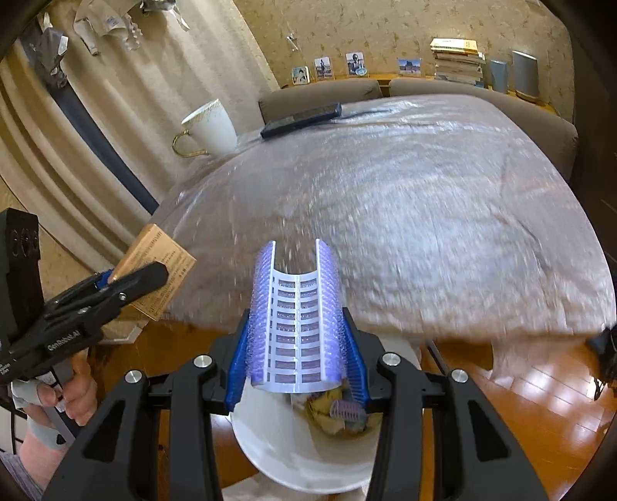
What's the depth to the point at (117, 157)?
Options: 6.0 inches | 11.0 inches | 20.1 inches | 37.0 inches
37.0 inches
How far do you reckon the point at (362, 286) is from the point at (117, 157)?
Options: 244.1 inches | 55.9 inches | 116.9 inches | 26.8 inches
55.9 inches
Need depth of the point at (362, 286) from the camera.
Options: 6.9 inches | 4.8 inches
6.9 inches
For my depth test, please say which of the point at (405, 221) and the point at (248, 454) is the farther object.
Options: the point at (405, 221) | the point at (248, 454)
the point at (248, 454)
